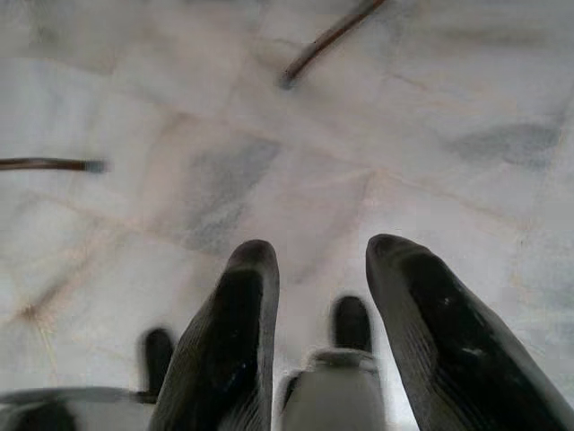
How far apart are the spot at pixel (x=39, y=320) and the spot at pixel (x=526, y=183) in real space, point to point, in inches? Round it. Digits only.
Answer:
37
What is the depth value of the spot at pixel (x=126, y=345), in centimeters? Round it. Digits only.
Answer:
68
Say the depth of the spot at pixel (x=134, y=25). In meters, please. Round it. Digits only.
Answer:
0.87
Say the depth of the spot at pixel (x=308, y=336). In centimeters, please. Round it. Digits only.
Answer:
64
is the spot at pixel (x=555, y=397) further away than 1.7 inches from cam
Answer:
yes
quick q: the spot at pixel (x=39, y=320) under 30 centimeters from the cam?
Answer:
no
